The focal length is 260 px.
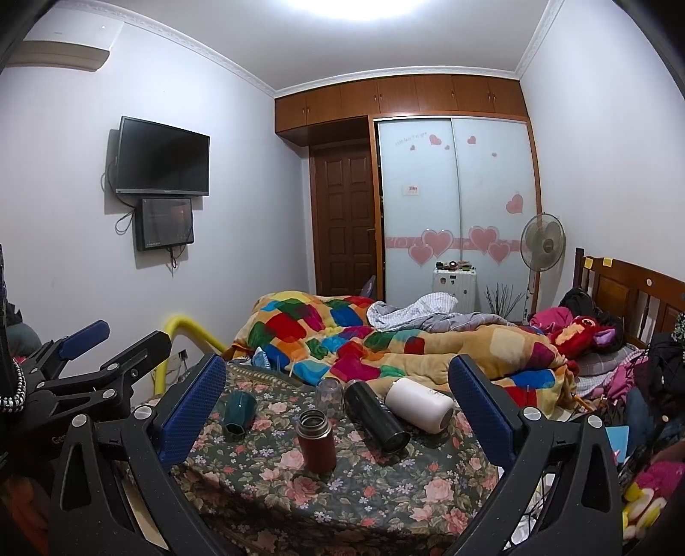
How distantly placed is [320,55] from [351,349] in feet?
7.614

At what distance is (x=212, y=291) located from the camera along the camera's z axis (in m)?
1.769

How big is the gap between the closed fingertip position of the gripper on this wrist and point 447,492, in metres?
0.401

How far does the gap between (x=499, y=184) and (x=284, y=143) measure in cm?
225.4

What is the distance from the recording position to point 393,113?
2027 mm

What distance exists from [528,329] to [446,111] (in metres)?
2.039

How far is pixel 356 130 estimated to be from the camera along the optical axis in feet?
8.130

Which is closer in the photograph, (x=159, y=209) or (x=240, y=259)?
(x=159, y=209)

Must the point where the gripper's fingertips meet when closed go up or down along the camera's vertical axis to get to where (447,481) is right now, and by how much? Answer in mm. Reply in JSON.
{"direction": "down", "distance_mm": 304}

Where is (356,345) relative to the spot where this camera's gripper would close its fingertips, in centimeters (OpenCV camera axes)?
(8.4, 20.3, 86.6)

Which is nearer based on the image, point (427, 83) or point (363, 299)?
point (363, 299)

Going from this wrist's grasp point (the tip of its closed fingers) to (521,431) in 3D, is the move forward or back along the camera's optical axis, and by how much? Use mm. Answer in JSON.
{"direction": "back", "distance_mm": 70}

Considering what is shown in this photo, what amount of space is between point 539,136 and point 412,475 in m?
2.559

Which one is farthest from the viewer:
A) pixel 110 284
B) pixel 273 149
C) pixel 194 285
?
pixel 273 149

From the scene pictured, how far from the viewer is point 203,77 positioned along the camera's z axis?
1.352 metres

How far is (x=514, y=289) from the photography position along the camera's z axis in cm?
197.0

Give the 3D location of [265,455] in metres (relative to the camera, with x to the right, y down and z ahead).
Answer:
(-0.137, 0.343, 0.431)

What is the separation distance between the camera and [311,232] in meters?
3.232

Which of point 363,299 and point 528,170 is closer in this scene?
point 363,299

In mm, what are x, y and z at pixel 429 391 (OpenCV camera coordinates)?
(191, 218, 476)

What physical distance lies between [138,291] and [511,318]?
279.0 cm

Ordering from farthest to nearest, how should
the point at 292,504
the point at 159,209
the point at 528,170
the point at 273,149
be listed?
the point at 273,149 → the point at 528,170 → the point at 159,209 → the point at 292,504

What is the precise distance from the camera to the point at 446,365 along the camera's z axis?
77.9 cm

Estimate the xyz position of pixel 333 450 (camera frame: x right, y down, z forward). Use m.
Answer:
(-0.002, 0.289, 0.390)

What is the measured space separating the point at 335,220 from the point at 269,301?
2005 millimetres

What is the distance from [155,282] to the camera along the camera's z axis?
1284 millimetres

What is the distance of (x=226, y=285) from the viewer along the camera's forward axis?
1.917 m
